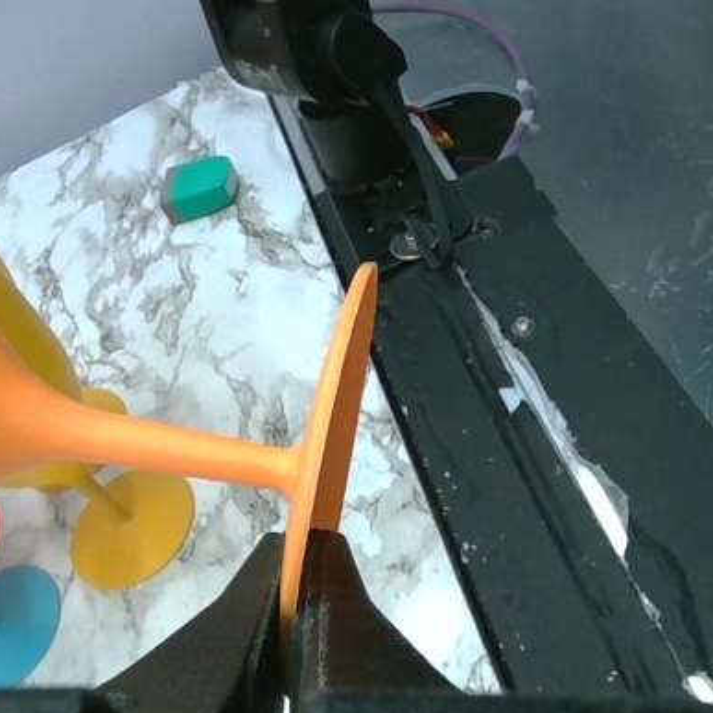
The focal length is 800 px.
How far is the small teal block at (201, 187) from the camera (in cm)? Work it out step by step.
Real size ≈ 5.6 cm
Edges: (161, 199), (236, 177)
Size in pixels = √((236 − 161)² + (199 − 177)²) = 78 px
Depth = focal length × real size ÷ size in pixels = 800 × 5.6 ÷ 78 = 57.4 cm
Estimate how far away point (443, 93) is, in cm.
56.1
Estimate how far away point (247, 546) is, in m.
0.397
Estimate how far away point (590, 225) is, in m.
0.438
